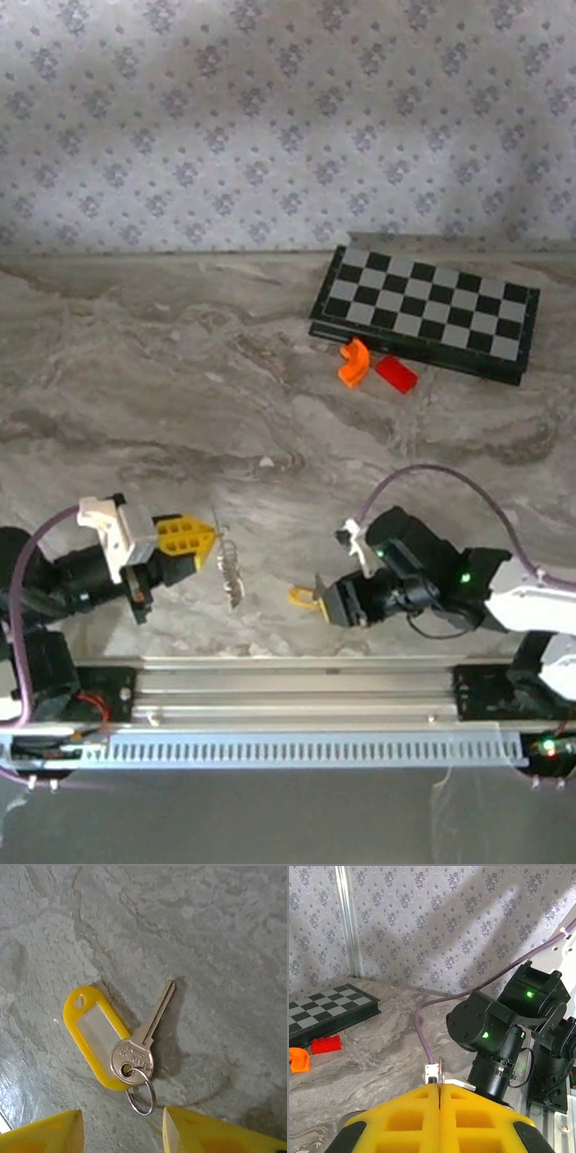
How far is the yellow plastic key tag @ x=94, y=1035 away from the silver key @ x=142, y=1044, in cm? Answer in JSON.
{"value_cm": 2.4}
How far does the camera sit from the silver key @ x=142, y=1044, in cm? Answer in JSON.
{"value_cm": 10.8}
Depth of the yellow plastic key tag @ x=94, y=1035 from the viewer, in cm? Answer in JSON.
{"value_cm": 12.0}
Nearer to camera: the surface at x=262, y=1070, or the surface at x=72, y=1015? Answer in JSON.
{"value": "surface at x=262, y=1070"}
Tell me if the surface at x=114, y=982 is nearer to the camera than 17 centimetres. Answer in JSON.
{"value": true}
Measured from the camera, is the surface at x=168, y=1029 farther than the surface at x=36, y=989? Answer in JSON.
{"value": false}
